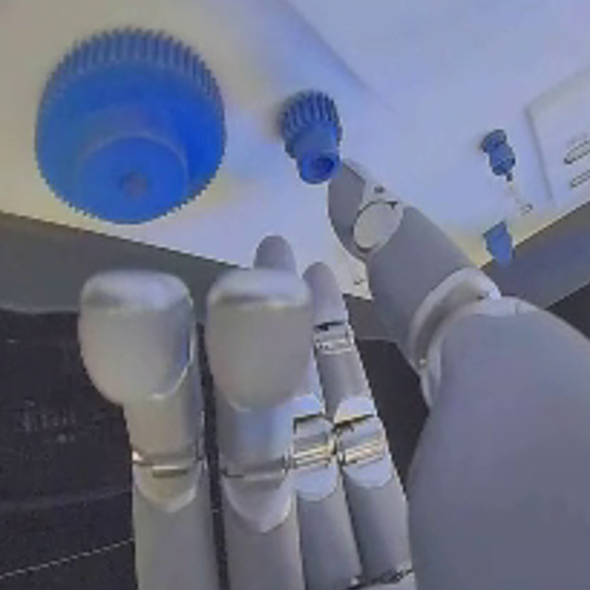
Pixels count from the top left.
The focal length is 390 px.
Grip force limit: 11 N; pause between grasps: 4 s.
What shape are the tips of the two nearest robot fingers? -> Rounded
does pixel [182, 168] exceed 10 inches in distance from the camera
Answer yes or no. -> No
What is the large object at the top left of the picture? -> A blue gear-like knob
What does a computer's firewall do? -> A firewall filters network traffic to block unwanted connections.
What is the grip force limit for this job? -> The grip force limit is 11 N.
Which one is less deep in the scene, pixel [551, 59] or pixel [214, 24]? -> Pixel [214, 24]
What is the depth value of pixel [476, 76]? -> About 5.6 inches
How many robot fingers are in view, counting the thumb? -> There are five robot fingers in view, counting the thumb.
